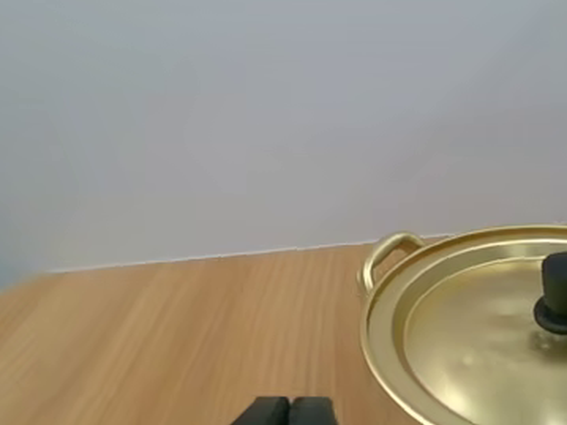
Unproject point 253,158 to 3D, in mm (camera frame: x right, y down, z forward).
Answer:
(-22, -41, 485)

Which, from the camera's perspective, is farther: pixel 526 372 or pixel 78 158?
pixel 78 158

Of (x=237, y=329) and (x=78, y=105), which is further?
(x=78, y=105)

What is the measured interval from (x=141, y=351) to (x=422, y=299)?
216mm

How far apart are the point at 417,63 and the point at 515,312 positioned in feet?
0.769

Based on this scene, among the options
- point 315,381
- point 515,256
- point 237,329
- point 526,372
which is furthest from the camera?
point 237,329

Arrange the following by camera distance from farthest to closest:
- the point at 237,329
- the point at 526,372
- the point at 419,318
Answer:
1. the point at 237,329
2. the point at 419,318
3. the point at 526,372

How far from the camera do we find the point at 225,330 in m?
0.420

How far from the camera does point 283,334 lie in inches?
15.84

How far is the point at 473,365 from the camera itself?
228 millimetres

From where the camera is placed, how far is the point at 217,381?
37.0 centimetres

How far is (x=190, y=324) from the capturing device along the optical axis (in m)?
0.435

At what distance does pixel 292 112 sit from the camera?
46.5 cm

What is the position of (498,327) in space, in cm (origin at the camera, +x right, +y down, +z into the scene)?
(9.0, 4.8, 24.6)

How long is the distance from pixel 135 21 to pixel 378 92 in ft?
0.575

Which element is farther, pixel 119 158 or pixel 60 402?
pixel 119 158

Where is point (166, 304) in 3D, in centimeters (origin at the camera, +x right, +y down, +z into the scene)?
(-8.6, 6.9, 46.9)

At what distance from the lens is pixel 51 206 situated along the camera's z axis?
0.529 metres

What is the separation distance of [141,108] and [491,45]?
25.8 centimetres

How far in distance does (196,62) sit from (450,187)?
209mm

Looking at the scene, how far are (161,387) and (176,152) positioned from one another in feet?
0.630

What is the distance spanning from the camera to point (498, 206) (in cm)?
47.2

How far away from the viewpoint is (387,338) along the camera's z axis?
0.247m
